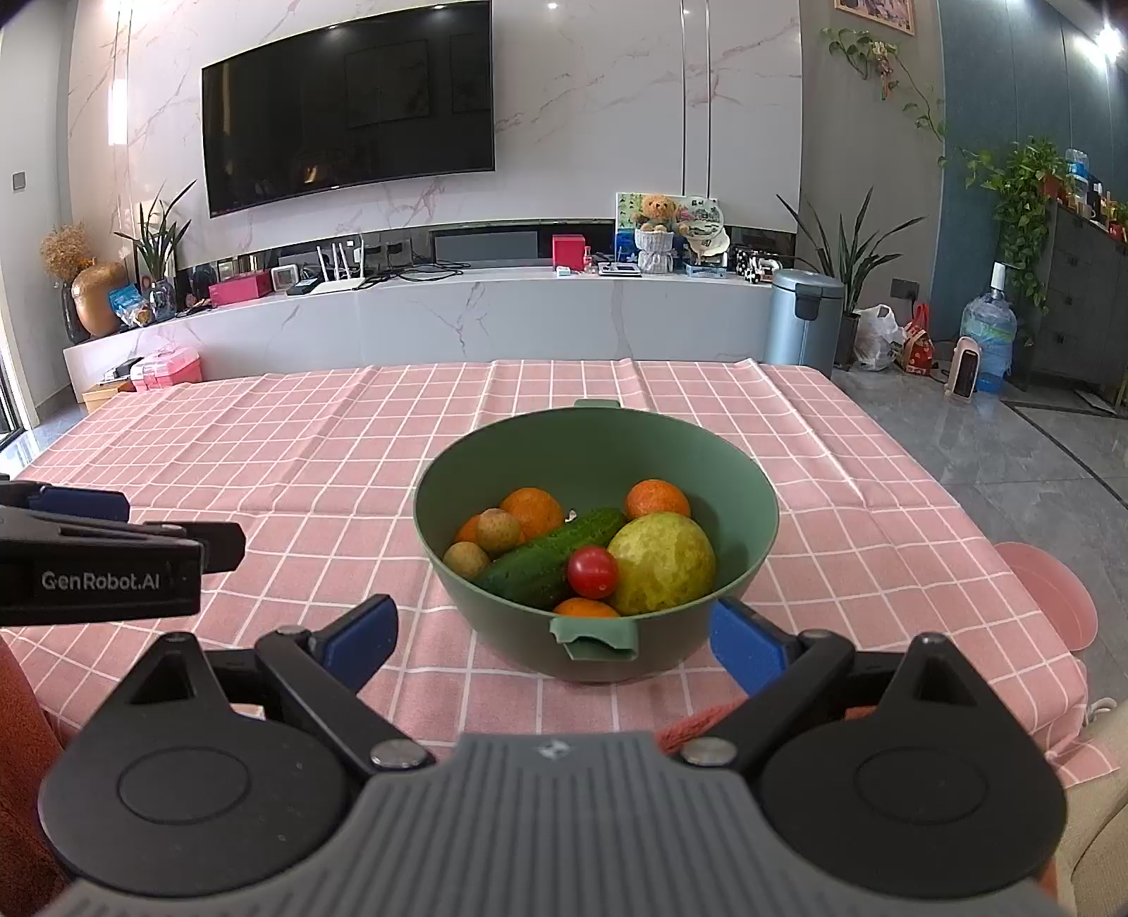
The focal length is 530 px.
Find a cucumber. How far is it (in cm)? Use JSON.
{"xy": [546, 561], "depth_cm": 26.7}
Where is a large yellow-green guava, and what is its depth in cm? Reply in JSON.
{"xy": [660, 561], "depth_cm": 26.1}
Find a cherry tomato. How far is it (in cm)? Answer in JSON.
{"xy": [591, 572], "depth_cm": 25.7}
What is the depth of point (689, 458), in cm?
33.8
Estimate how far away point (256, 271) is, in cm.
185.4
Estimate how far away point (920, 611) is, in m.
0.284
